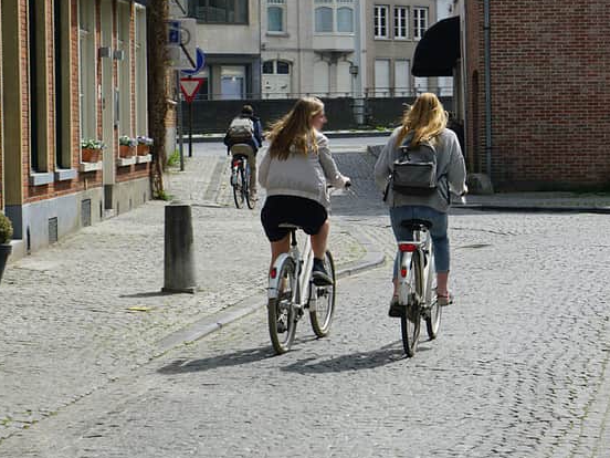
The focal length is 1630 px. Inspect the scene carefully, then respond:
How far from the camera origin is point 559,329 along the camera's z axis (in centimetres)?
1174

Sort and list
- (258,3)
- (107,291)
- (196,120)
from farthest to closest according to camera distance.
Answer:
(258,3), (196,120), (107,291)

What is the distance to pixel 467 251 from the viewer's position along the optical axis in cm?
1858

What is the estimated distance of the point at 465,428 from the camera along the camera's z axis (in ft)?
26.3

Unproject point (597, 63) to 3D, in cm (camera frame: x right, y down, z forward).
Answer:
(542, -307, 3007)

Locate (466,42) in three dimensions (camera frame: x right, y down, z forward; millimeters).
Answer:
(3444, -3965, 34643)

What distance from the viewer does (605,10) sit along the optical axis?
98.9 ft

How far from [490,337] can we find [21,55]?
8607mm

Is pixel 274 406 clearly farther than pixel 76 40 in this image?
No

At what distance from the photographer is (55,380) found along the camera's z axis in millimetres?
9847

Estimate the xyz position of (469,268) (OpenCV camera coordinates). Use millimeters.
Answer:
(1668, 399, 16541)

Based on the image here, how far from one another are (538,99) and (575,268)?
14.3 meters

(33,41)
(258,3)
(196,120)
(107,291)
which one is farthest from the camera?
(258,3)

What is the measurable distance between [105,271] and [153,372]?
6156mm

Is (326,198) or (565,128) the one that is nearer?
(326,198)

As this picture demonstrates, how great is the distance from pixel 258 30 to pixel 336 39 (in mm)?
4585

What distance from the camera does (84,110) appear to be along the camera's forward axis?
22.4 metres

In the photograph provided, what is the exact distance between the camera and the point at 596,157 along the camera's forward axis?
98.9ft

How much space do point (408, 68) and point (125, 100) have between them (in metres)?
54.9

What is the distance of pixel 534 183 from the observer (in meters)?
30.4

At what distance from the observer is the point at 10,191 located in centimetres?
1778

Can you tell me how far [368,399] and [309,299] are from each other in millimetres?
2346

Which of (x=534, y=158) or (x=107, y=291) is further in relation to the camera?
(x=534, y=158)
